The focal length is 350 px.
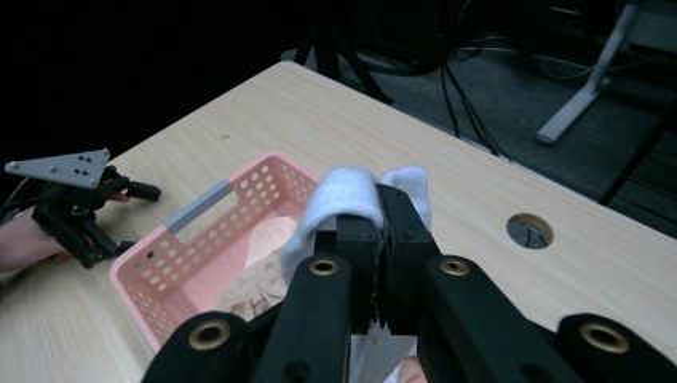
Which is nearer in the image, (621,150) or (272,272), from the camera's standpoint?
(272,272)

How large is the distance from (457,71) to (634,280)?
5.041 feet

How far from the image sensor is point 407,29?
5.554 ft

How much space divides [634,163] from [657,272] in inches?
29.63

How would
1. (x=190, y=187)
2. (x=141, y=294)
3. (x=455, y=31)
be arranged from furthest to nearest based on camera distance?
(x=455, y=31), (x=190, y=187), (x=141, y=294)

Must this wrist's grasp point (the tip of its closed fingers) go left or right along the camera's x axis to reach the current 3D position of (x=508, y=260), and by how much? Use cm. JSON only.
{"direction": "right", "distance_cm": 17.7}

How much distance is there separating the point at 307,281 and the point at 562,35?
2103 mm

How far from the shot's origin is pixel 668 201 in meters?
1.12

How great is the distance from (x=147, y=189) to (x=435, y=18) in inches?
62.73

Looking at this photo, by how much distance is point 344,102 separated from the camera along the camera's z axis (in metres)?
0.59

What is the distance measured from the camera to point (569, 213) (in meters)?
0.41

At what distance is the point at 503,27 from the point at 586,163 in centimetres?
87.0

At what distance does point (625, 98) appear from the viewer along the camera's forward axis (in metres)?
1.44

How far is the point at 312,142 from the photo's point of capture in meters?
0.53

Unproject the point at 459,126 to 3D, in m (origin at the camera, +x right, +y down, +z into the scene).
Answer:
(0.505, -0.269, 1.446)

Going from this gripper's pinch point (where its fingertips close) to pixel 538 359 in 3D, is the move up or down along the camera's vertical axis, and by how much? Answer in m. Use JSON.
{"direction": "down", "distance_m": 0.017}

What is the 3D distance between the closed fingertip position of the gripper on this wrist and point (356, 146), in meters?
0.41

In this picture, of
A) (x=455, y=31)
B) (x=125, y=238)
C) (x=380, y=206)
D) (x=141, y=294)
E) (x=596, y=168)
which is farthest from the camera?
(x=455, y=31)

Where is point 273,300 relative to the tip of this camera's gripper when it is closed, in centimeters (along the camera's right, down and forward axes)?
(-7.4, 10.5, 23.9)

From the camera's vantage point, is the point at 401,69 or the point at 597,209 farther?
the point at 401,69

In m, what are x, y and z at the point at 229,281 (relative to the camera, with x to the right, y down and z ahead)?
(-0.124, 0.103, 0.394)

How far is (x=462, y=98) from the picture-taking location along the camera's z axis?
5.062 feet

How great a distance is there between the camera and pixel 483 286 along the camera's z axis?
0.07 m

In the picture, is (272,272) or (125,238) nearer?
(272,272)

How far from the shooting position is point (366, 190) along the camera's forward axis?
110 mm

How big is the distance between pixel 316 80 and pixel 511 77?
133.5 centimetres

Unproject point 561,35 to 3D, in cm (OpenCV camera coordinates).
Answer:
(109.2, -76.0, 168.3)
